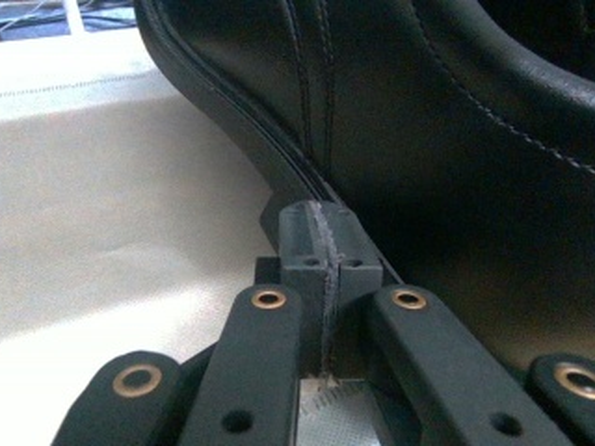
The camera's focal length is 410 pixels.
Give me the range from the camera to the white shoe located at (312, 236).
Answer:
No white shoe in view
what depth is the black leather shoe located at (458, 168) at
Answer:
0.104 metres
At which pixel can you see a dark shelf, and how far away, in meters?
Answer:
Dark shelf not found
